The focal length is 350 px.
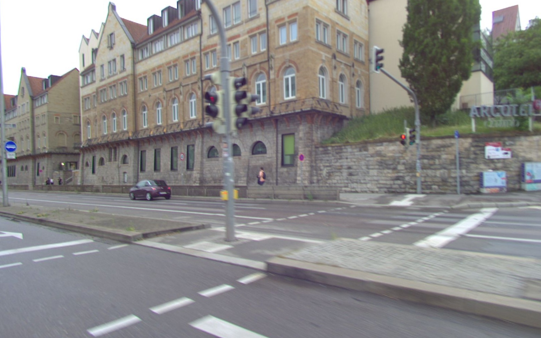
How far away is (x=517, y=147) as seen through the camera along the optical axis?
59.7ft

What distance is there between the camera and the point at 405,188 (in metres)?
19.9

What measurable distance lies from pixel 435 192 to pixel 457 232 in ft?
36.4

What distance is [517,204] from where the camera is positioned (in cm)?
1429

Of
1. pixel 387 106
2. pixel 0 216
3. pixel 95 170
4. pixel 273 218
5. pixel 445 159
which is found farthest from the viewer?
pixel 95 170

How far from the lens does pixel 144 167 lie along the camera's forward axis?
39.4 m

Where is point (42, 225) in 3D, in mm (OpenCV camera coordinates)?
(-7764, 1870, 11736)

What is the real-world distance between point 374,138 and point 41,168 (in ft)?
197

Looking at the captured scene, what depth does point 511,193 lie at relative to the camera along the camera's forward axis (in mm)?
16942

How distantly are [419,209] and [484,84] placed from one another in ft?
65.0

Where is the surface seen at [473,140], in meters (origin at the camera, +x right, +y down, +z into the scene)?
(10.40, -1.44, 18.11)

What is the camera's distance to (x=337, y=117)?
1018 inches

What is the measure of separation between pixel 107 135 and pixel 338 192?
34312 mm

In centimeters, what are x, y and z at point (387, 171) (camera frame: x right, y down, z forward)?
(685, 14, 2055)

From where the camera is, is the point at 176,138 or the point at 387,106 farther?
the point at 176,138

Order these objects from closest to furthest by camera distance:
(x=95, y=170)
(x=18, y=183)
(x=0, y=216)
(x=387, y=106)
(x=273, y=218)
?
(x=273, y=218)
(x=0, y=216)
(x=387, y=106)
(x=95, y=170)
(x=18, y=183)

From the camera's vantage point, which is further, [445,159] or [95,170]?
[95,170]

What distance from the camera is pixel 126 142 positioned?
128ft

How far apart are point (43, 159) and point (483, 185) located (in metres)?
64.8

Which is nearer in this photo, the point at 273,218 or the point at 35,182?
the point at 273,218

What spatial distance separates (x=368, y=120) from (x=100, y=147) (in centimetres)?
3329

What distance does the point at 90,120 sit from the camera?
4723 centimetres

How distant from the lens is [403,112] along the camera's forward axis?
2587 cm
